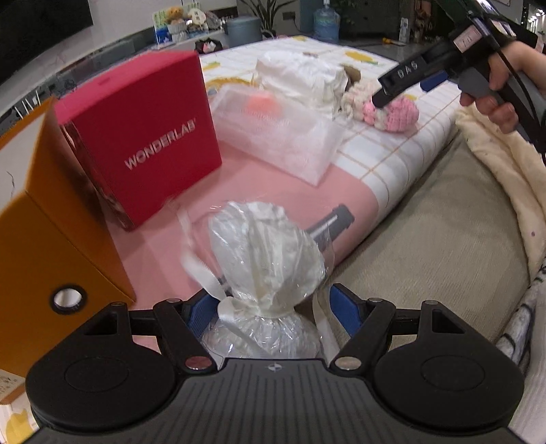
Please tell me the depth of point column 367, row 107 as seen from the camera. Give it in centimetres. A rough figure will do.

27

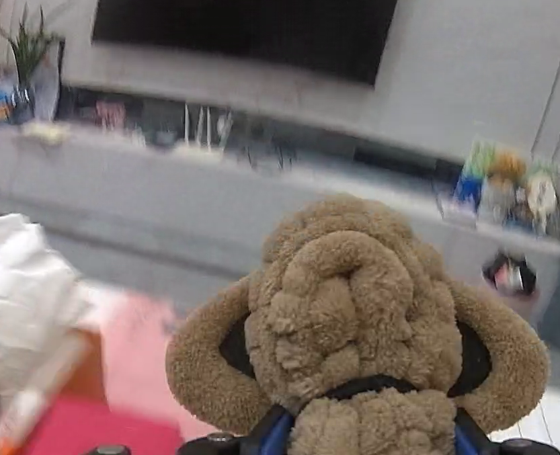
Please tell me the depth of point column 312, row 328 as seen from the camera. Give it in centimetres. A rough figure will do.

13

